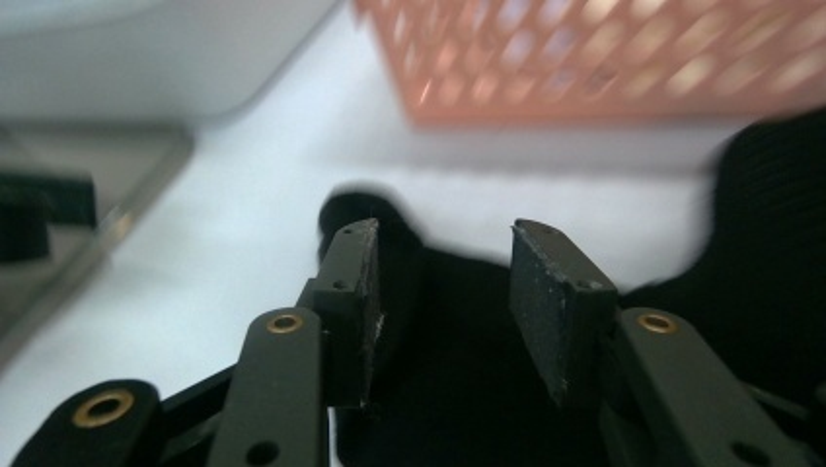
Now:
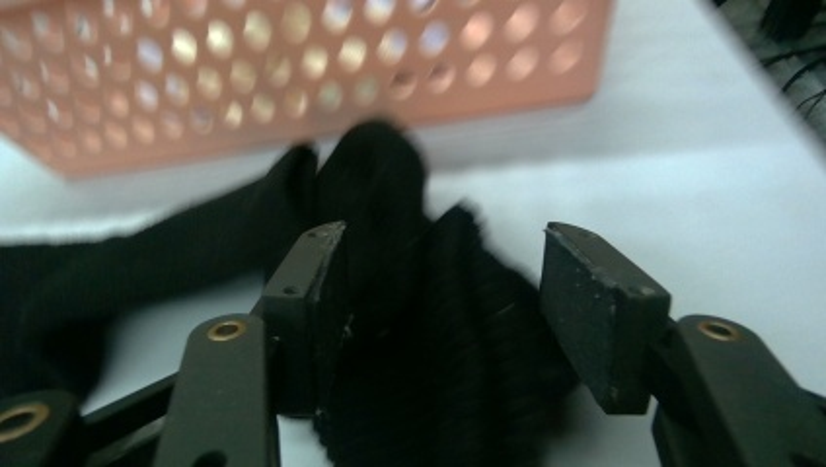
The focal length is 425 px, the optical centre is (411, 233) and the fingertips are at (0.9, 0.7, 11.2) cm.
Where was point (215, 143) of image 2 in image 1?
[620, 108]
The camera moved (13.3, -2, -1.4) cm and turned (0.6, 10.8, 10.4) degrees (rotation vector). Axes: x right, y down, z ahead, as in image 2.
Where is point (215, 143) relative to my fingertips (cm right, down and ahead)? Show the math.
Match in image 1: (620, 108)
Lens distortion: small
Without the rotation = (620, 108) rotated by (-0.6, -10.8, -10.4) degrees = (505, 94)
Parallax in x = 505 - 215 = 290 px
Pixels from centre = 505 - 411 = 94 px
Depth = (focal length * move right - pixels from centre * move ahead) / parallax = (425 * 13.3 - 94 * (-1.4)) / 290 = (5652.5 - (-131.6)) / 290 = 5784.1 / 290 = 19.9 cm
Right of the camera = (x - centre x) * depth / focal length = (215 - 411) * 19.9 / 425 = -9.2 cm
Down from the camera = (y - centre y) * depth / focal length = (143 - 233) * 19.9 / 425 = -4.2 cm
Offset = (right, down, depth) - fingertips = (-9.2, -4.2, 19.9) - (0.9, 0.7, 11.2) = (-10.1, -4.9, 8.7) cm
Between the fingers? no
